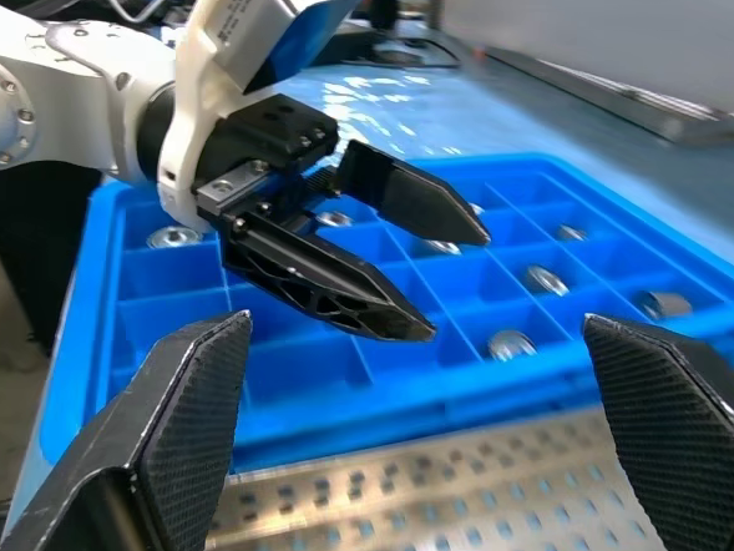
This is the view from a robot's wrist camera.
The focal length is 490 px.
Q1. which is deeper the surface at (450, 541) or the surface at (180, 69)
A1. The surface at (450, 541).

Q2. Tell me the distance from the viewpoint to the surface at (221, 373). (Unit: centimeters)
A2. Roughly 8.3 cm.

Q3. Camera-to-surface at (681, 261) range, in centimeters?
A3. Roughly 32.7 cm.

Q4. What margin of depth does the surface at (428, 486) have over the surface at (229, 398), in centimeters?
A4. Roughly 13.2 cm.

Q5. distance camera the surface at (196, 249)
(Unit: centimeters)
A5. Roughly 29.4 cm.

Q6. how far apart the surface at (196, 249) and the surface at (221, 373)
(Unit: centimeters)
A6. Roughly 22.7 cm.

